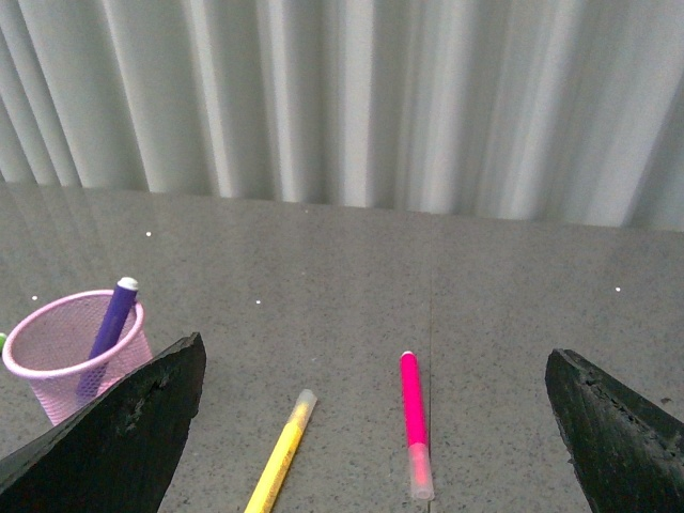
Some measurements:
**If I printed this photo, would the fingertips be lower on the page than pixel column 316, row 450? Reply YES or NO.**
NO

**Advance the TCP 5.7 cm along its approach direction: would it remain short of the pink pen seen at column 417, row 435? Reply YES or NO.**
YES

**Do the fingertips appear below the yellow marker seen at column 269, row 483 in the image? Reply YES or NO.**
NO

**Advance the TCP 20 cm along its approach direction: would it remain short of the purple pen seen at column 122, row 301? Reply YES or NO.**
NO

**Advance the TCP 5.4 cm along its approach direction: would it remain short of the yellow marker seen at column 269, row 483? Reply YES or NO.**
YES

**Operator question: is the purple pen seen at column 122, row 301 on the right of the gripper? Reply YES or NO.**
NO

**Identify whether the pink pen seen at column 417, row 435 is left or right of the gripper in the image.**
Right

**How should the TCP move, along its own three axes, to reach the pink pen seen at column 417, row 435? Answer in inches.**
1.9 in to the right; 8.2 in down; 5.5 in forward

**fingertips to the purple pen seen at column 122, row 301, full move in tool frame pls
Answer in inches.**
6.4 in to the left; 4.1 in down; 6.6 in forward

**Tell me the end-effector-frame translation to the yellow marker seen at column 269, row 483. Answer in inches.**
2.3 in to the left; 8.2 in down; 3.9 in forward

